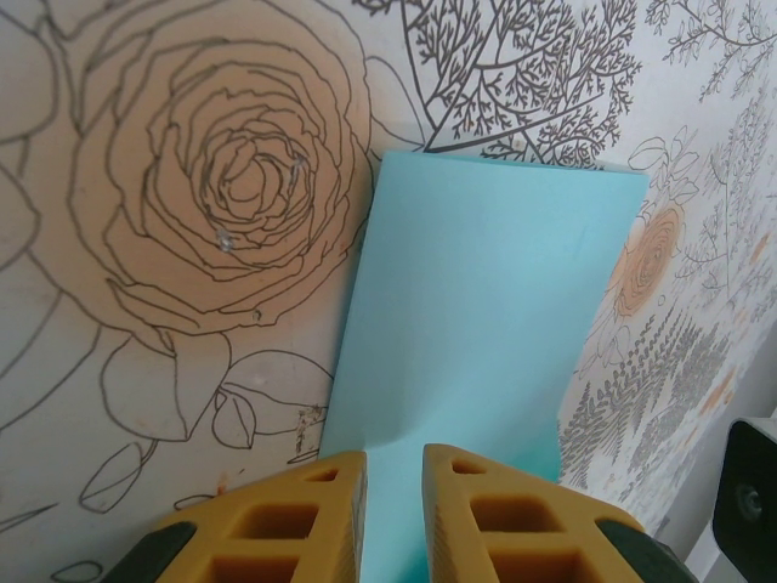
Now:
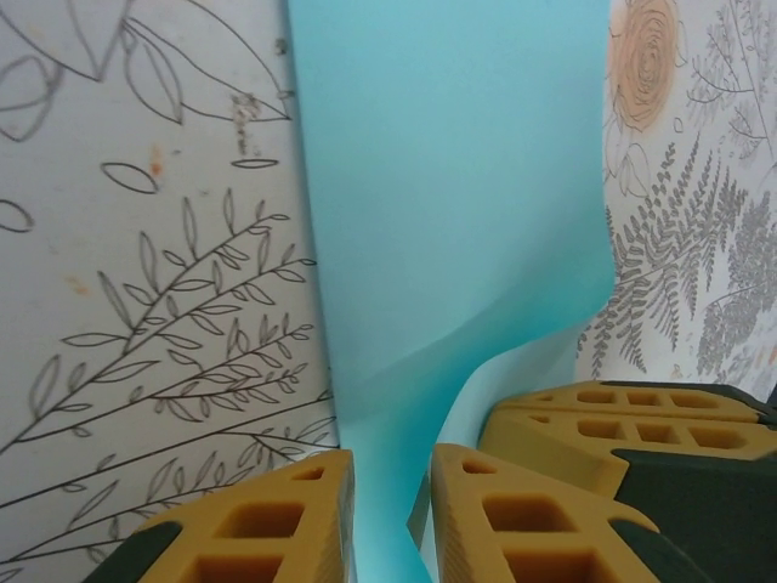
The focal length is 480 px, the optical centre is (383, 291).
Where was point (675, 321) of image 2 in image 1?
[620, 443]
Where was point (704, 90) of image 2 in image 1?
[689, 267]
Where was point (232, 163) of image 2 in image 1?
[287, 462]
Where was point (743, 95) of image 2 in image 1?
[718, 260]
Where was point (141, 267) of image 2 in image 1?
hidden
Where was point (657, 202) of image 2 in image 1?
[629, 362]
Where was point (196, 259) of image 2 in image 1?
hidden
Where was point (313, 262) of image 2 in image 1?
hidden
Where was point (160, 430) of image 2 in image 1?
out of view
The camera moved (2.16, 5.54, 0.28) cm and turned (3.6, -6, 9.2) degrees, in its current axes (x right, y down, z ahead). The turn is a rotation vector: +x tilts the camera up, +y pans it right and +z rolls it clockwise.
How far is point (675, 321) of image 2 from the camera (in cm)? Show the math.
Match in image 1: (620, 443)
Lens distortion: small
With the camera's turn undone = (620, 443) rotated by (-3.6, 6, -9.2) degrees = (718, 440)
Shift in y = 440 − 321 = 119 px
Pixels from centre = 440 − 291 = 149 px
Depth = (focal length × move down − pixels from centre × move ahead) / shift = (480 × 5.54 − 149 × 0.28) / 119 = (2659.2 − 41.72) / 119 = 2617.48 / 119 = 22.0 cm
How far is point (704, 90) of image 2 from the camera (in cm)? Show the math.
Match in image 1: (689, 267)
Lens distortion: small
With the camera's turn undone = (689, 267) rotated by (-3.6, 6, -9.2) degrees = (757, 240)
Shift in y = 240 − 90 = 150 px
Pixels from centre = 240 − 291 = -51 px
Depth = (focal length × move down − pixels from centre × move ahead) / shift = (480 × 5.54 − (-51) × 0.28) / 150 = (2659.2 − (-14.28)) / 150 = 2673.48 / 150 = 17.8 cm
